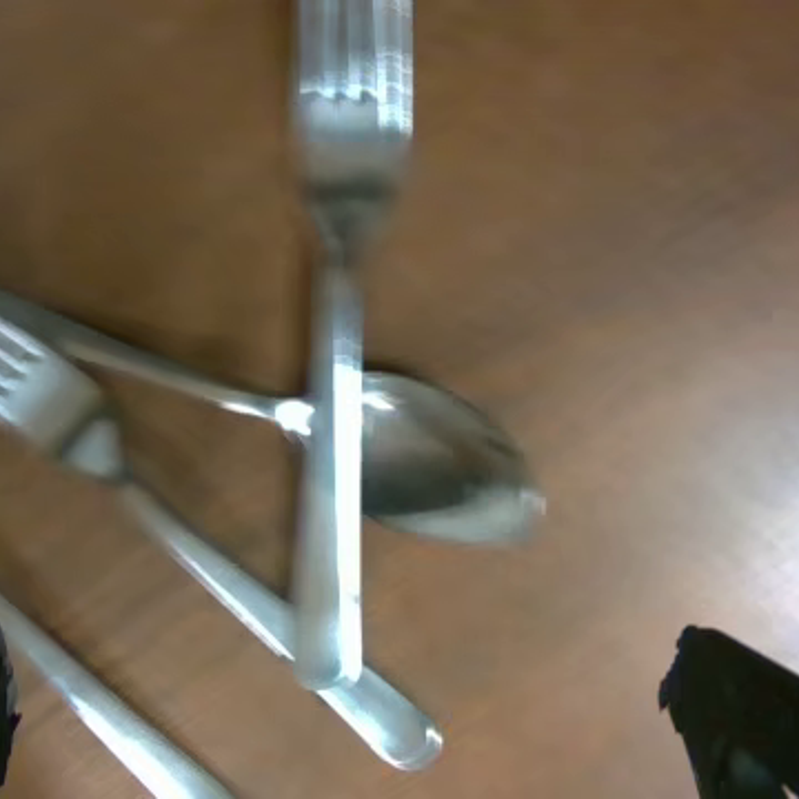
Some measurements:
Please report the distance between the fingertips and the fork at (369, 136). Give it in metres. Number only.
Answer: 0.146
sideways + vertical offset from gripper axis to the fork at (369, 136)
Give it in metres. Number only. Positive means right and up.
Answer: (0.007, 0.054)
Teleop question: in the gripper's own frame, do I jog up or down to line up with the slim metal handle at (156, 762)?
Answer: down
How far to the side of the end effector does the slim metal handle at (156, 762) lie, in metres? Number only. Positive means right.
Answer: -0.056
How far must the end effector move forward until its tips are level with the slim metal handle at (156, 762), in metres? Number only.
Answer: 0.080
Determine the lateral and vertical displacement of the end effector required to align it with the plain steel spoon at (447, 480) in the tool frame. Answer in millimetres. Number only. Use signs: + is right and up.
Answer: (26, -23)
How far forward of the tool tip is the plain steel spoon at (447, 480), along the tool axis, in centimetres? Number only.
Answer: 8.4
